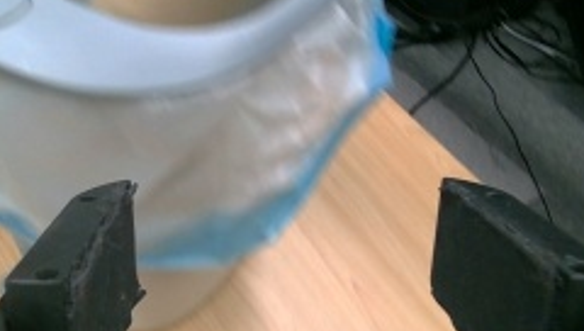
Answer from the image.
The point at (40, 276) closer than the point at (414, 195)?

yes

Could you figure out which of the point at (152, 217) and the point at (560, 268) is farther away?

the point at (152, 217)

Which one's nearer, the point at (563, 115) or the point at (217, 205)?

the point at (217, 205)

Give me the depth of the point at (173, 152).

approx. 19.6 centimetres

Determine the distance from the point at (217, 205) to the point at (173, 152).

approx. 3.7 centimetres

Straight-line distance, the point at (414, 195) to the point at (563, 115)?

approx. 141.5 centimetres

